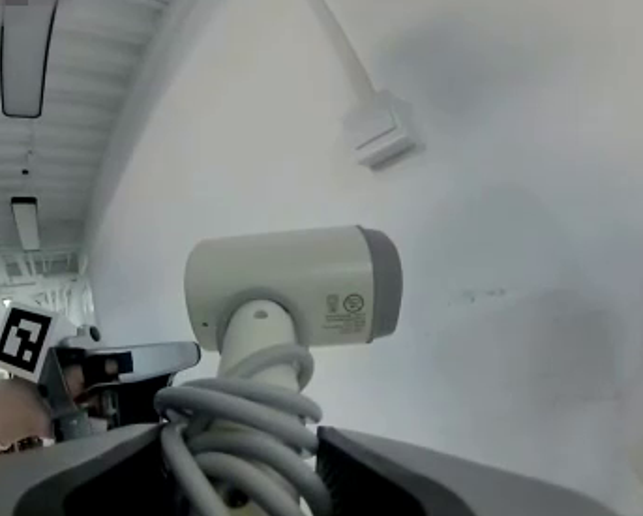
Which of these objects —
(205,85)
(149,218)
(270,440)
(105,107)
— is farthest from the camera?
(105,107)

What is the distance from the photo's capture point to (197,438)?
7.0 cm

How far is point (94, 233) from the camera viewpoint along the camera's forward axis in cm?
198.2

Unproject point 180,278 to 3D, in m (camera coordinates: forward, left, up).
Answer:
(0.888, 0.484, -0.066)

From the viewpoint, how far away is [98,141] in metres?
1.555

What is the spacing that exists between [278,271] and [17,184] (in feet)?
9.164

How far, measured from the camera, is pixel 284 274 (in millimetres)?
125

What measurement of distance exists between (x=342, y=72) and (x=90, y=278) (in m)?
2.960

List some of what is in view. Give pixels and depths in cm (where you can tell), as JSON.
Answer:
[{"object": "handle", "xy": [259, 331], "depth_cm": 10.9}, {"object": "cord", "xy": [242, 447]}]

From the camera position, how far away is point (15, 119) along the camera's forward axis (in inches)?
39.22

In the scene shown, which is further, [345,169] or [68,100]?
[68,100]

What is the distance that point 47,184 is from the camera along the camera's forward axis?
5.412 feet

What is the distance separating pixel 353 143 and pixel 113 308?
2006mm

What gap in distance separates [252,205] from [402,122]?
376 mm

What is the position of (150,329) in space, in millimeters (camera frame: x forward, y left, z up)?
(1126, 794, -330)

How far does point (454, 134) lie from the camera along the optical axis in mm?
377

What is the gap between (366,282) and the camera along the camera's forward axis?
132 mm

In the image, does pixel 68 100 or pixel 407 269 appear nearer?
pixel 407 269
